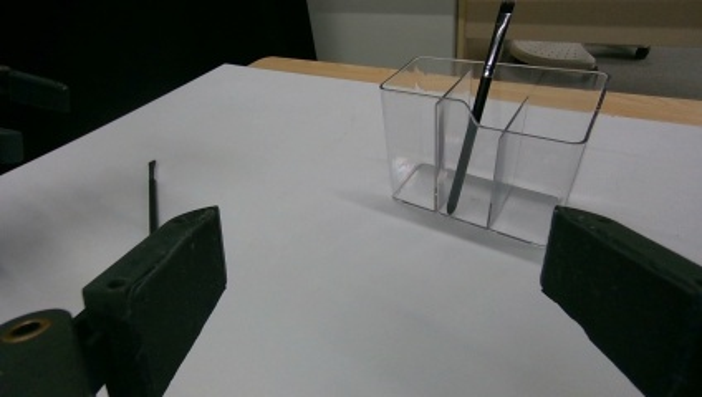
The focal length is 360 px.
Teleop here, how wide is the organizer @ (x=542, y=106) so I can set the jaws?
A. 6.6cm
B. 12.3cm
B. 12.3cm
